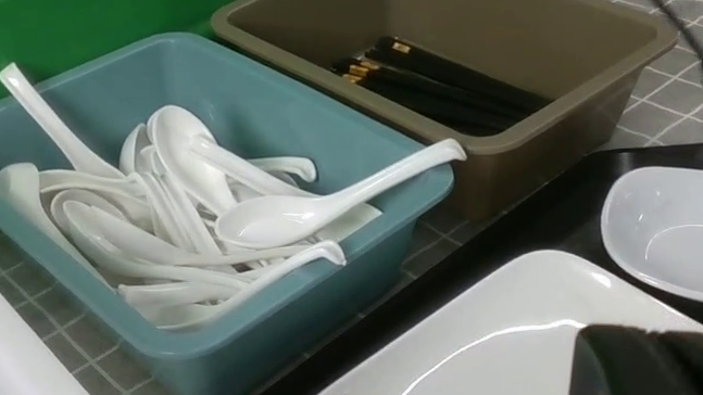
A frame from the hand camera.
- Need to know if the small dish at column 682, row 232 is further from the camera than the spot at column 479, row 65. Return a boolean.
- false
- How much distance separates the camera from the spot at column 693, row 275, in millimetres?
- about 645 mm
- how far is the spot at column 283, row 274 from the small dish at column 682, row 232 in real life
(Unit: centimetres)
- about 29.2 cm
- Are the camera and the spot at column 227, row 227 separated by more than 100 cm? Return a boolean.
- false
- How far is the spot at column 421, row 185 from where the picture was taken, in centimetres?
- about 60.4 cm
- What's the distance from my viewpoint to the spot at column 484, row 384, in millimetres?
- about 571 mm
